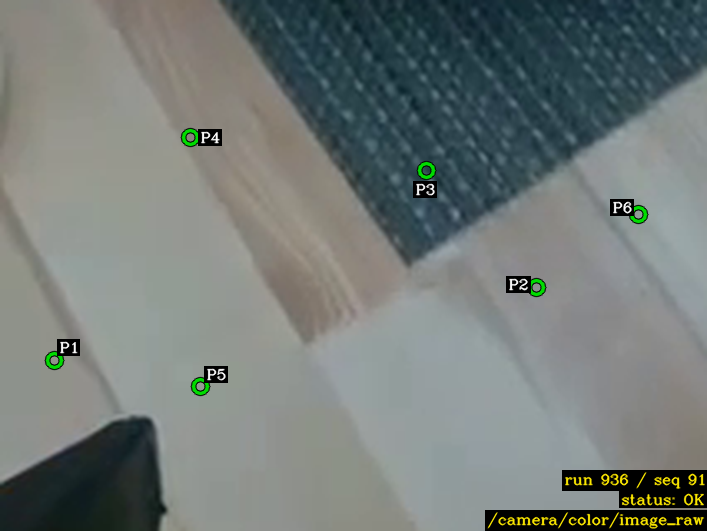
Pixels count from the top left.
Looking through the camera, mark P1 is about 10.2 in away.
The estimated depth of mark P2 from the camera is 10.0 in.
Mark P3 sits 10.4 in from the camera.
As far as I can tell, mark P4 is 10.7 in from the camera.
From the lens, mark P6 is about 10.2 in away.
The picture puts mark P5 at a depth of 10.0 in.
